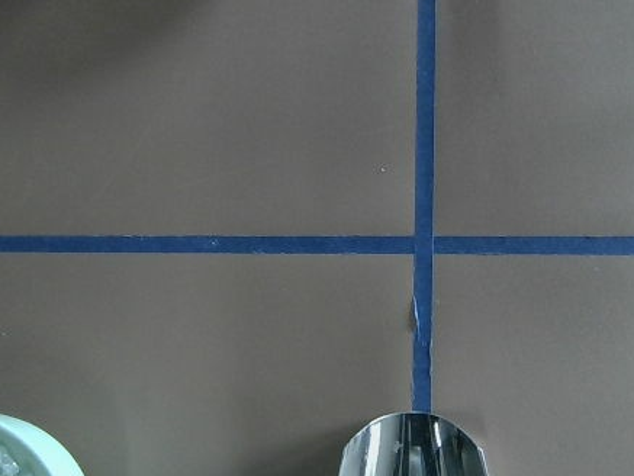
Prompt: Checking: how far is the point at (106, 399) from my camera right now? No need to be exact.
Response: 0.40m.

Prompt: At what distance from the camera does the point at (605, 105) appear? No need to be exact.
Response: 0.35m.

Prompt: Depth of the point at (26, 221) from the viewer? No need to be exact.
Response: 0.41m.

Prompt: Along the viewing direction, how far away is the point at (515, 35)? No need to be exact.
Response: 0.36m.

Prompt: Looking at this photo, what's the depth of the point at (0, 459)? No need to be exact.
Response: 0.40m.

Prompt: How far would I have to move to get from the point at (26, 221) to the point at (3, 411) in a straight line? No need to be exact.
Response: 0.11m.

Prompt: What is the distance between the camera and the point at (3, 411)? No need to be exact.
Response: 0.41m.

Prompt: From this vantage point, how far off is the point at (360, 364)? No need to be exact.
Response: 0.37m.

